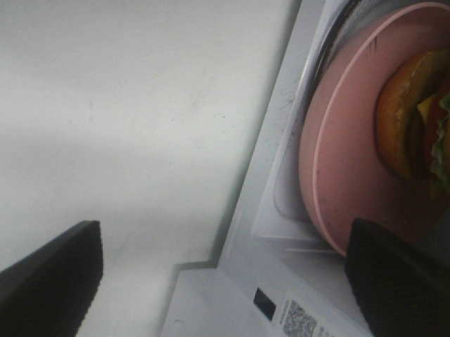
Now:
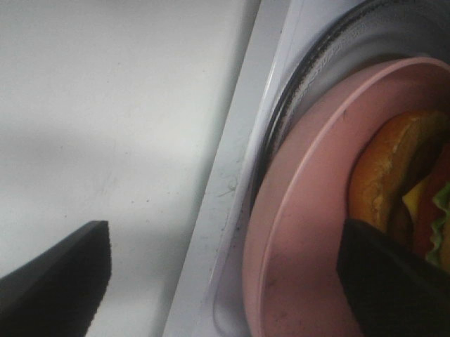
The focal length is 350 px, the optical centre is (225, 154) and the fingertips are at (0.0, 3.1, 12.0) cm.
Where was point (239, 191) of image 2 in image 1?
[296, 103]
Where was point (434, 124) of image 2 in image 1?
[444, 60]
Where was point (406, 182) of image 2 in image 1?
[420, 99]
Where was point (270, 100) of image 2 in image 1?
[320, 36]
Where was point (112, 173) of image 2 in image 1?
[203, 92]
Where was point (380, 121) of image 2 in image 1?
[401, 57]
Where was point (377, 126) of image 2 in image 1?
[399, 61]
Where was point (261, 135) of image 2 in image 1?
[314, 61]
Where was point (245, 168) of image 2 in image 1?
[301, 85]
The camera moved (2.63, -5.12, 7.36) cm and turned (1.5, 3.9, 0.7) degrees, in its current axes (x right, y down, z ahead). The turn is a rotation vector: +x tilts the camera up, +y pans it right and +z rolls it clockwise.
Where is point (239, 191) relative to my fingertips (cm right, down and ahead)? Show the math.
Same point in image 1: (296, 103)
Lens distortion: small
With the camera's turn undone = (296, 103) rotated by (-1.5, -3.9, -0.7) degrees = (271, 112)
Shift in y = 112 − 191 = -79 px
Pixels from centre = 112 − 154 = -42 px
Depth = (focal length × move down − pixels from centre × move ahead) / shift = (350 × (-5.12) − (-42) × 7.36) / (-79) = (-1792 − (-309.12)) / (-79) = -1482.88 / (-79) = 18.8 cm
Right of the camera = (x − centre x) × depth / focal length = (239 − 225) × 18.8 / 350 = 0.8 cm
Down from the camera = (y − centre y) × depth / focal length = (191 − 154) × 18.8 / 350 = 2.0 cm
From the fingertips = (right, down, depth) − fingertips = (0.8, 2.0, 18.8) − (0.0, 3.1, 12.0) = (0.8, -1.1, 6.8) cm
Is that point where the fingertips would close? no
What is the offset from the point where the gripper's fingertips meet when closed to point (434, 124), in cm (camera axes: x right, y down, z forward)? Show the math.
Same point in image 1: (444, 60)
Lens distortion: small
With the camera's turn undone = (444, 60) rotated by (-1.5, -3.9, -0.7) degrees = (410, 71)
Shift in y = 71 − 124 = -53 px
Pixels from centre = 71 − 154 = -83 px
Depth = (focal length × move down − pixels from centre × move ahead) / shift = (350 × (-5.12) − (-83) × 7.36) / (-53) = (-1792 − (-610.88)) / (-53) = -1181.12 / (-53) = 22.3 cm
Right of the camera = (x − centre x) × depth / focal length = (434 − 225) × 22.3 / 350 = 13.3 cm
Down from the camera = (y − centre y) × depth / focal length = (124 − 154) × 22.3 / 350 = -1.9 cm
From the fingertips = (right, down, depth) − fingertips = (13.3, -1.9, 22.3) − (0.0, 3.1, 12.0) = (13.3, -5.0, 10.3) cm
Is that point where the fingertips would close? no
